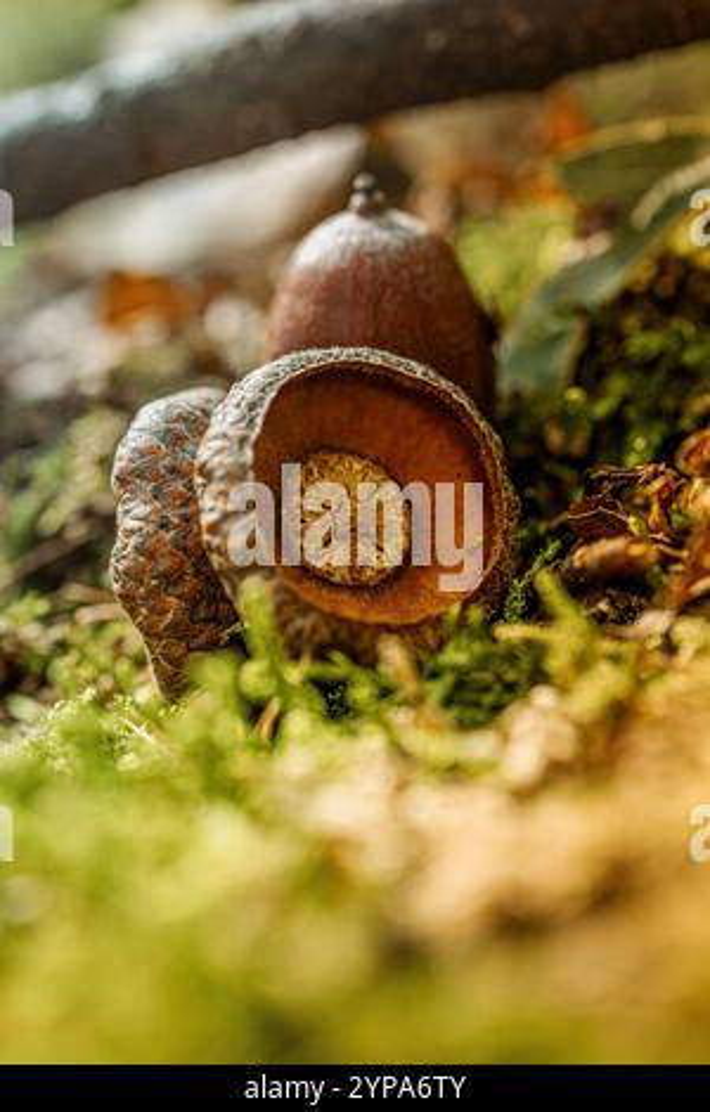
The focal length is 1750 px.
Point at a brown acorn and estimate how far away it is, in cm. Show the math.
Location: (360, 457)
Endpoints: (240, 384), (488, 609)
Size in pixels = sqrt((488 - 240)^2 + (609 - 384)^2) = 335 px
Real size: about 1.7 cm
Distance = focal length * real size / size in pixels = 1750 * 1.7 / 335 = 8.9 cm
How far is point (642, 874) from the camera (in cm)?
6.8
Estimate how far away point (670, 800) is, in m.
0.070
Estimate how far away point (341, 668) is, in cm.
8.3
